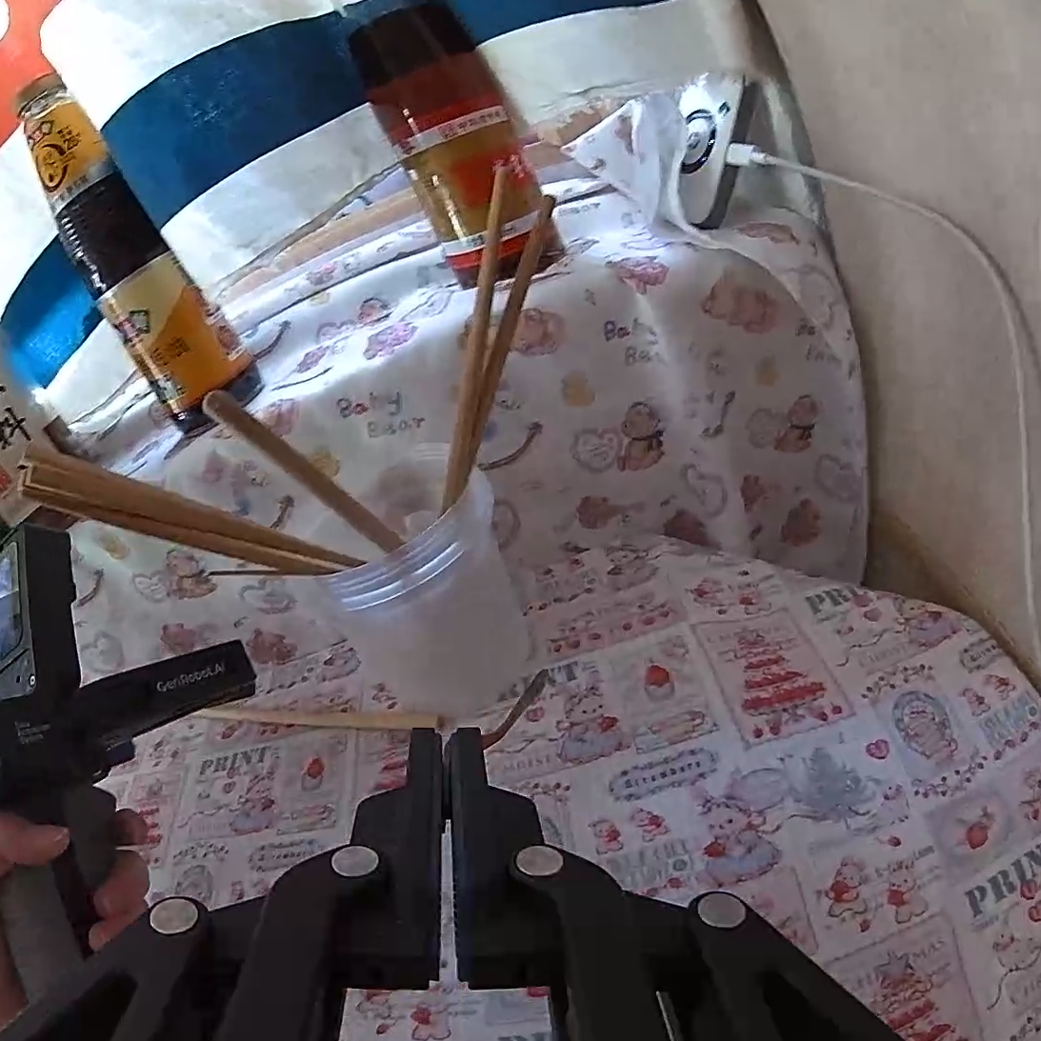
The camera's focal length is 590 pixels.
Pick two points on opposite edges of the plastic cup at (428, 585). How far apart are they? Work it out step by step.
True size ≈ 12.3 cm
Edge pixels: (370, 489), (497, 698)
Size in the image = √((497 - 370)² + (698 - 489)²) = 245 px
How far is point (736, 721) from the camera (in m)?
0.215
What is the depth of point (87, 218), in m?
0.214
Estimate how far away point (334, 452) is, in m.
0.279
